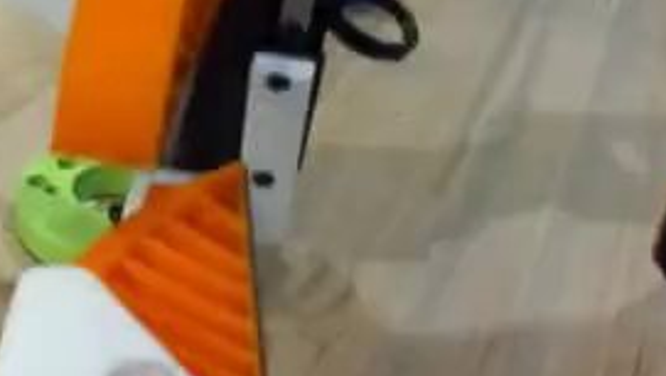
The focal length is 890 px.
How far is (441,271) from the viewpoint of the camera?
434 millimetres

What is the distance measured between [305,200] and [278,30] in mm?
221

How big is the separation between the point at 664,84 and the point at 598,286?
0.240 metres

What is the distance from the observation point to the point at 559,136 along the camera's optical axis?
1.816 feet

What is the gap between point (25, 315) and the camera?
13.9 centimetres

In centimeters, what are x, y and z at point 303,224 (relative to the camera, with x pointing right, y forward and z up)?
(-1.5, 44.4, -1.8)

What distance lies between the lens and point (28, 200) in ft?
1.288

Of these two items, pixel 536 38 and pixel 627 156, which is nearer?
pixel 627 156

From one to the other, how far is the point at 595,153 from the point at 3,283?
0.346 metres

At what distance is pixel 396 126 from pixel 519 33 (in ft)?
0.588

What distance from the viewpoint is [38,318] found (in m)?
0.138

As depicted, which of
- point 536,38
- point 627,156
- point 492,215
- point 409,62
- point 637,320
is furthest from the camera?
point 536,38

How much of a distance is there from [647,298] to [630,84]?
220 mm

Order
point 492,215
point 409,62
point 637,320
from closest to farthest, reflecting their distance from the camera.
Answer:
point 637,320 < point 492,215 < point 409,62

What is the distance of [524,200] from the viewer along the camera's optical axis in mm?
495

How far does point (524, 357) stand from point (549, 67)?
281 mm

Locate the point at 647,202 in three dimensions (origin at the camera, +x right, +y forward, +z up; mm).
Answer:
(173, 513, -8)

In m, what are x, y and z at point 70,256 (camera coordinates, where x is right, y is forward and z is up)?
(-0.113, 0.375, -0.029)

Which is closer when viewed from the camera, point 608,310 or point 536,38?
point 608,310

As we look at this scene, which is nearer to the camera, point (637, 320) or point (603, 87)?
point (637, 320)

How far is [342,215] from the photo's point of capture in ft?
1.496

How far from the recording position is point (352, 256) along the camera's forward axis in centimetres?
43.3

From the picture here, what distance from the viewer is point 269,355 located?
1.225 feet
